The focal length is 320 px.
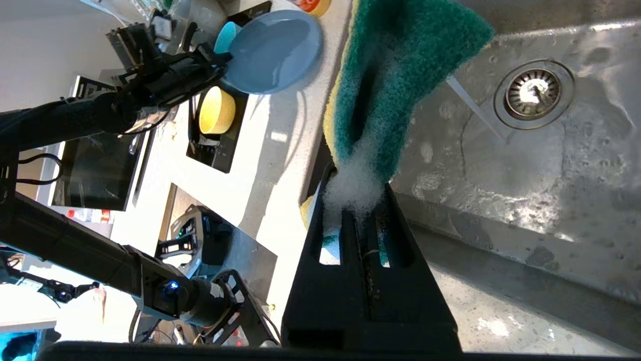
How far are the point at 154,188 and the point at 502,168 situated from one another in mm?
1201

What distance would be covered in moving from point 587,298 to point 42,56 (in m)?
1.867

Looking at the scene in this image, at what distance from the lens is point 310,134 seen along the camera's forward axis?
0.599 metres

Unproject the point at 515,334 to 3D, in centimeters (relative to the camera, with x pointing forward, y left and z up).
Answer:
(31.8, -19.3, -15.2)

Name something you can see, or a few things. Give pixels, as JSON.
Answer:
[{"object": "foamy yellow-and-green sponge", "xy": [395, 65]}]

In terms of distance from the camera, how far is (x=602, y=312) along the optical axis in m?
0.352

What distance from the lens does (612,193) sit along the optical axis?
1.417 ft

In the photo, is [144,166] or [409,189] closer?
[409,189]

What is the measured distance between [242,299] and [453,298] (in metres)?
0.479

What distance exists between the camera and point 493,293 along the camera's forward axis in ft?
1.115

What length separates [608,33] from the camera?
0.461 m

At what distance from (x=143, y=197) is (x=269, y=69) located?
980mm

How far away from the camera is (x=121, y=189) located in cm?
135.5

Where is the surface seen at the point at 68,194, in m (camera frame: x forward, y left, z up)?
(1.261, 0.986, -0.052)

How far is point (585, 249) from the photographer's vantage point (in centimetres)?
44.4

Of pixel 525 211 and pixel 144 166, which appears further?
pixel 144 166

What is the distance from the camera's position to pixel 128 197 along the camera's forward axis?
1.380 metres
